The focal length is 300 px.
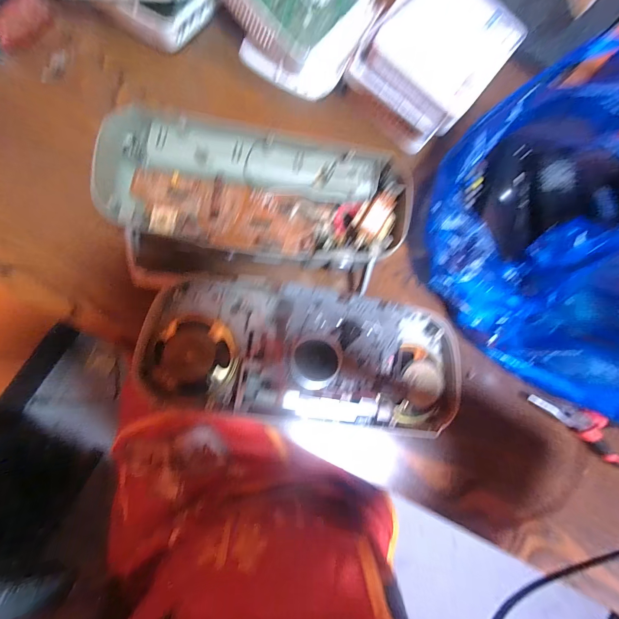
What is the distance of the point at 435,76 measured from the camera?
355mm

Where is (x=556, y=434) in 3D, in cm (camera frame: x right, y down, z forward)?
(26.5, 13.4, 31.9)

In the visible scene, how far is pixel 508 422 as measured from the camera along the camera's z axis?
1.067ft

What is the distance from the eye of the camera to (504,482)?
31.3 centimetres

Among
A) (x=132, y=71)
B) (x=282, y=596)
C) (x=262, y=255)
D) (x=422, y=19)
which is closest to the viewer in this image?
(x=282, y=596)

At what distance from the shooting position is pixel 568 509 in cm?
30.8

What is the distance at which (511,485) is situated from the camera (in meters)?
0.311

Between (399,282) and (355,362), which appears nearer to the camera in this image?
(355,362)

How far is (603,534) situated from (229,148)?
0.538 m

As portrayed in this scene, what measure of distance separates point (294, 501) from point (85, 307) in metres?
0.314

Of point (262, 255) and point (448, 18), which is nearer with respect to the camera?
point (262, 255)

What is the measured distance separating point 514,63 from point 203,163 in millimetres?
459

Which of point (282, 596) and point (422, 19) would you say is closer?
point (282, 596)

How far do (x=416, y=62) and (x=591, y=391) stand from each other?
40.6 cm

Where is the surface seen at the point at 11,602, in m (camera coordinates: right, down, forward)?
(-0.399, 0.393, 0.399)

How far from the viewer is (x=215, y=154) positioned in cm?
28.4

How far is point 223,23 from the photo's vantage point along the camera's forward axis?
0.350m

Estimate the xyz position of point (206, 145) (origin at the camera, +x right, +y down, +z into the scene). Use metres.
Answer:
(-0.098, -0.156, 0.282)

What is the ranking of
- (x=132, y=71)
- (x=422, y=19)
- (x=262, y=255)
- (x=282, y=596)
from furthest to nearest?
(x=422, y=19), (x=132, y=71), (x=262, y=255), (x=282, y=596)

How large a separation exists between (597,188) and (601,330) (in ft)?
0.660

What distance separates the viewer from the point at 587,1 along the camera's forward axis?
35.0 centimetres

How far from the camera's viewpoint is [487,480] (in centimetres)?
31.7

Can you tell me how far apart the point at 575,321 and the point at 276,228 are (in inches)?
11.85
